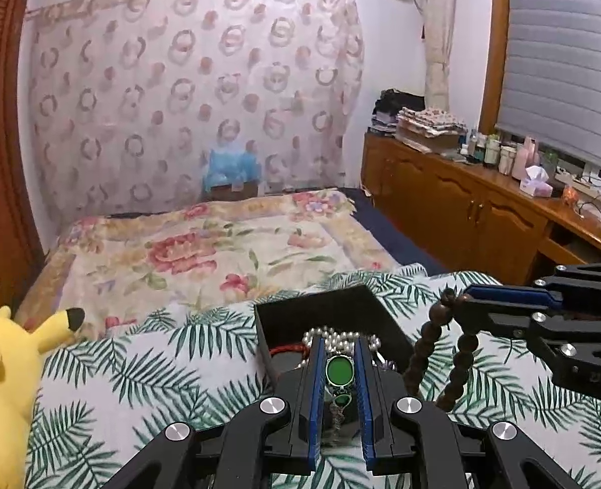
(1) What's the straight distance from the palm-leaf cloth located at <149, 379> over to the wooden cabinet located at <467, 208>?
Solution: about 1535 millimeters
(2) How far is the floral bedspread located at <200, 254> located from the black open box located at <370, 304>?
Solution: about 849 millimeters
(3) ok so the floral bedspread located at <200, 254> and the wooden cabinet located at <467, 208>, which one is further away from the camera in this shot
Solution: the wooden cabinet
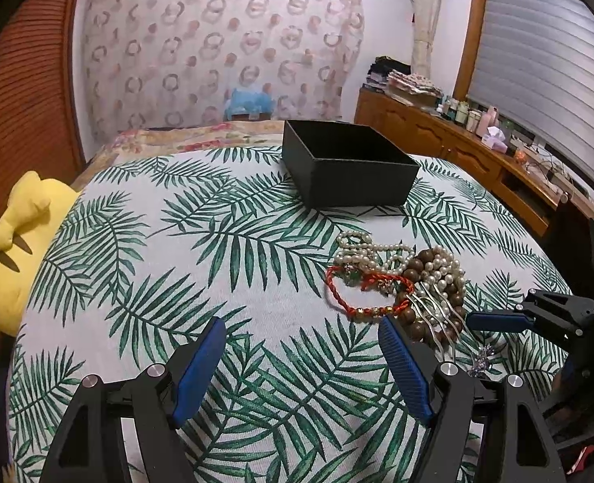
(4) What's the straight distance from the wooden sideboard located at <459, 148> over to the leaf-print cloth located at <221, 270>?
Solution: about 1515 millimeters
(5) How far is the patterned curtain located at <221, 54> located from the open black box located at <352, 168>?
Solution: about 1982 millimeters
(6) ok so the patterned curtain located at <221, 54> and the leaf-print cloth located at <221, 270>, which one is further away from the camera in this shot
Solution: the patterned curtain
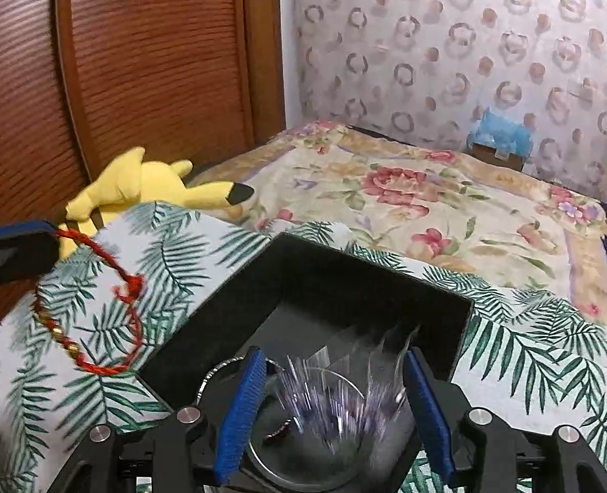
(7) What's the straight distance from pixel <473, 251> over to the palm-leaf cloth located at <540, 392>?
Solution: about 613 millimeters
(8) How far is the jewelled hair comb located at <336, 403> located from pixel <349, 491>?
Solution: about 51 millimeters
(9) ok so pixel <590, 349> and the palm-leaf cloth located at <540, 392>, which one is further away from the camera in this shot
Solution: pixel <590, 349>
